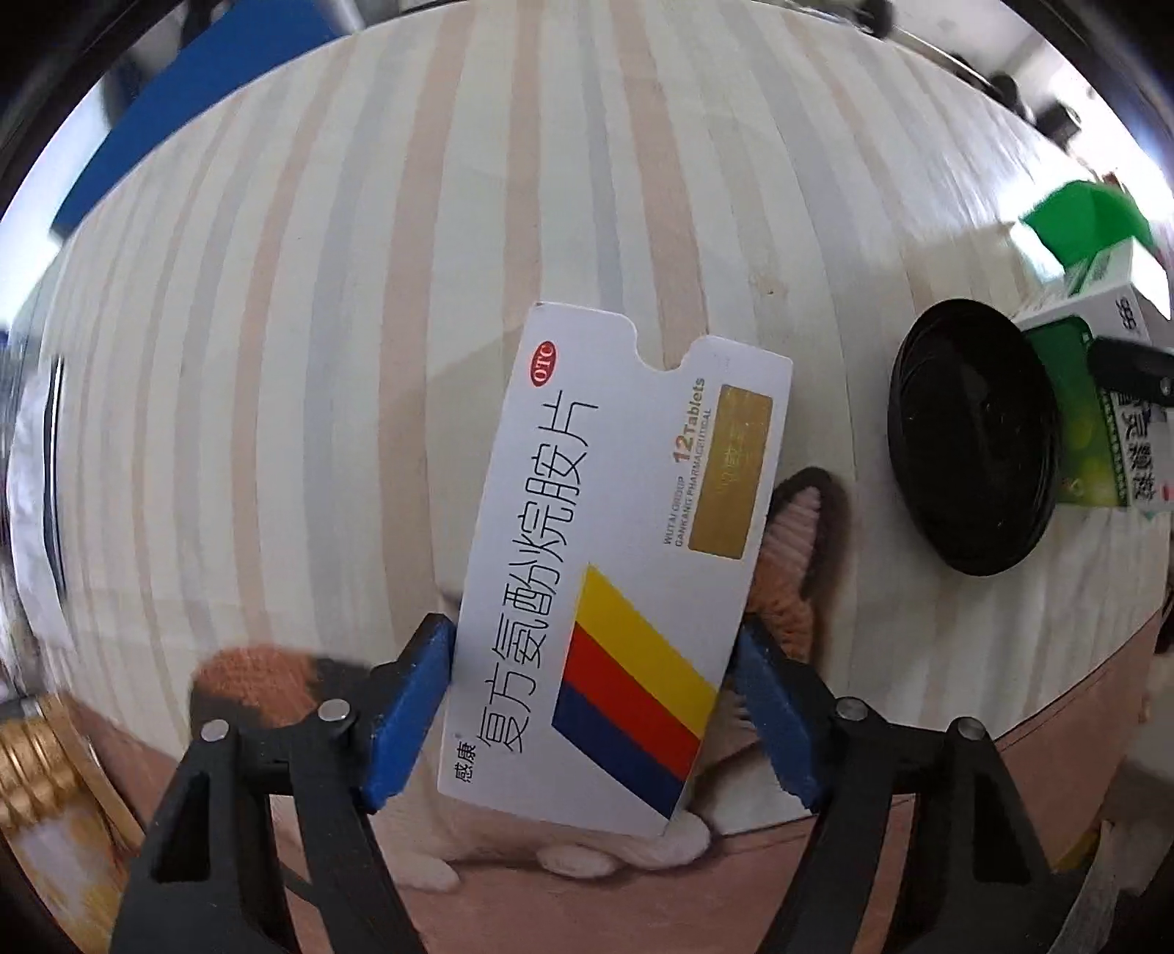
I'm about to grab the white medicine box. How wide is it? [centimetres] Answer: 6.5 centimetres.
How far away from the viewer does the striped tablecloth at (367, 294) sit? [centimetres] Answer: 11.2 centimetres.
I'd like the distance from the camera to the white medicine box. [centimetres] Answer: 10.0 centimetres.
